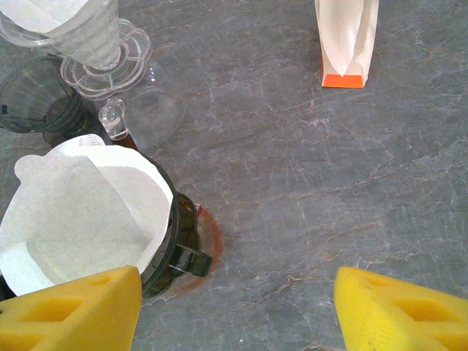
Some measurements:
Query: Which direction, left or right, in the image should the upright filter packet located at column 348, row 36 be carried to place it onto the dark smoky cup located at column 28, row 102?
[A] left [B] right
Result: A
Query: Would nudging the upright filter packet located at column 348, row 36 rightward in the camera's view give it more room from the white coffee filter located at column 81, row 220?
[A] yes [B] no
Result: A
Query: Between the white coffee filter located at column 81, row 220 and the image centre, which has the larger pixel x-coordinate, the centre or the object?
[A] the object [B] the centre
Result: B
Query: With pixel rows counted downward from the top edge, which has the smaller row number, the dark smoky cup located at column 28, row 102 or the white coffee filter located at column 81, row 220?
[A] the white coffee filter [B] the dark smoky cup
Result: B
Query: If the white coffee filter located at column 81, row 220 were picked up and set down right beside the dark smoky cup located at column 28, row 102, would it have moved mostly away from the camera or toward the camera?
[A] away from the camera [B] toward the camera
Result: A
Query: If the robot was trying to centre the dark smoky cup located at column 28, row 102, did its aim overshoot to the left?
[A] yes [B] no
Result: B
